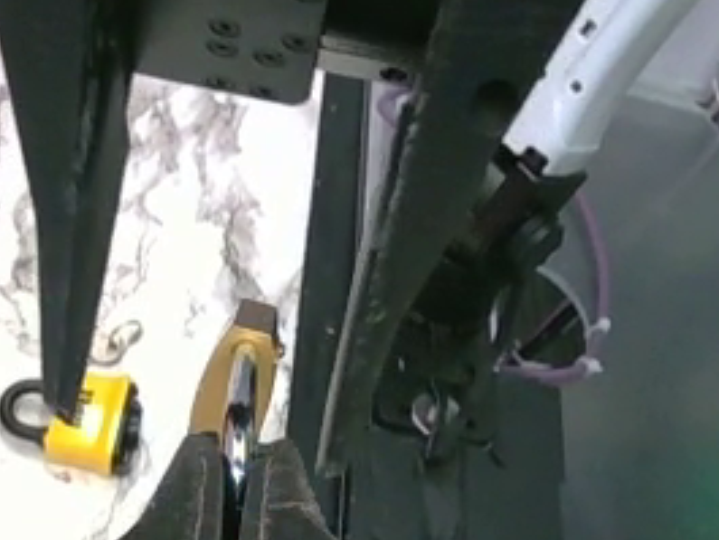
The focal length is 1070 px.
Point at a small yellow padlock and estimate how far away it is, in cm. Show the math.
Location: (99, 438)
Opposite edges: (1, 423), (139, 423)
Span in the image = 139 − 1 = 138 px
Actual span ≈ 6.7 cm
Depth = focal length × actual span / span in the image = 1070 × 6.7 / 138 = 51.9 cm
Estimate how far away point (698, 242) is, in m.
0.751
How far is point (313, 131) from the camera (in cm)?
72.1
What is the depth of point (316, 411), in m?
0.586
